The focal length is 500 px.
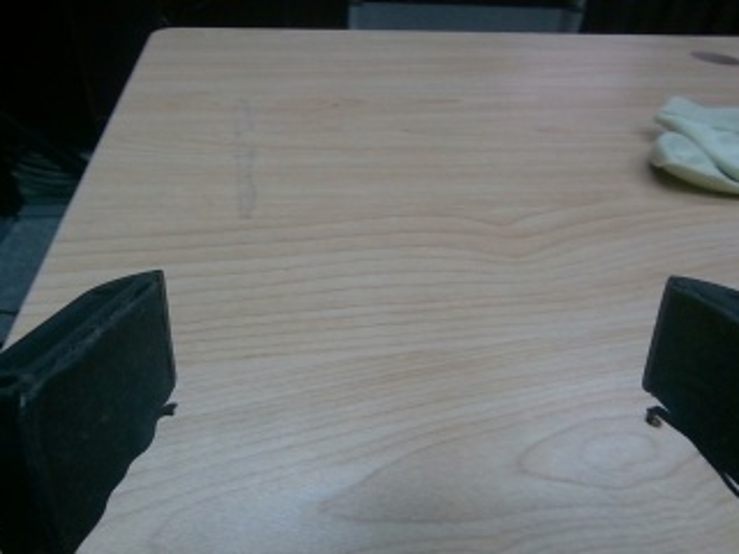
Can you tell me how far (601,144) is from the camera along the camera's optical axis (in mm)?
326

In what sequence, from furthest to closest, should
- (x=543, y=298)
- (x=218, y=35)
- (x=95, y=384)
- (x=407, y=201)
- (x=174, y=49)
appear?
(x=218, y=35) → (x=174, y=49) → (x=407, y=201) → (x=543, y=298) → (x=95, y=384)

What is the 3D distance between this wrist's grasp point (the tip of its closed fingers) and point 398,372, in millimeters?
59

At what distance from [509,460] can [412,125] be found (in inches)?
9.43

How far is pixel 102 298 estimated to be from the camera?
76mm

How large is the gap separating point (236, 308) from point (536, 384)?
110 millimetres

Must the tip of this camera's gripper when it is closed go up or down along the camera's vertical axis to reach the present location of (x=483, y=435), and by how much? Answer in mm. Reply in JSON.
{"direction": "down", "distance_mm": 40}

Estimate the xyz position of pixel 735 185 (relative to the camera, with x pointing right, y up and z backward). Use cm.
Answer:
(20.1, 5.0, -27.5)

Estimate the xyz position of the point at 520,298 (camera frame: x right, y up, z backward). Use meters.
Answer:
(0.060, -0.009, -0.201)

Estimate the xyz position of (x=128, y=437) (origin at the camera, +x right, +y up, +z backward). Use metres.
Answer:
(-0.036, -0.024, -0.074)

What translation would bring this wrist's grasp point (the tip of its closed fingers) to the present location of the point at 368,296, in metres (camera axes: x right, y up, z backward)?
(-0.009, 0.000, -0.083)

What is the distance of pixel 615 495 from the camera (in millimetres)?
139

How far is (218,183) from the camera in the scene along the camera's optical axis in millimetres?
255

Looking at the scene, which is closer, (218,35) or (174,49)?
(174,49)

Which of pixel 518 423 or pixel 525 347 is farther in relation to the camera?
pixel 525 347

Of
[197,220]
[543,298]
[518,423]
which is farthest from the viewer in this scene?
[197,220]

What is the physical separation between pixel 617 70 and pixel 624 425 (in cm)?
41.2

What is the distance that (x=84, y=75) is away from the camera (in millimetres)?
1163

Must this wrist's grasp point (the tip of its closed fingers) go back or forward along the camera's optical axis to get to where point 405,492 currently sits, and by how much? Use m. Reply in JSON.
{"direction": "forward", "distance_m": 0.022}

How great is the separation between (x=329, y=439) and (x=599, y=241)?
16.3cm

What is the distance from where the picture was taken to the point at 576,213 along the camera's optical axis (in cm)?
25.5

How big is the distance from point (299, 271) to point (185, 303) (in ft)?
0.15

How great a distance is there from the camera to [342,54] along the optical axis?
447 millimetres

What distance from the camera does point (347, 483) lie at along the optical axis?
5.36 inches

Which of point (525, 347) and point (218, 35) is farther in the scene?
point (218, 35)

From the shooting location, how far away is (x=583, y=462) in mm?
146

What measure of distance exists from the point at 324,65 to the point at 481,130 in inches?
6.36
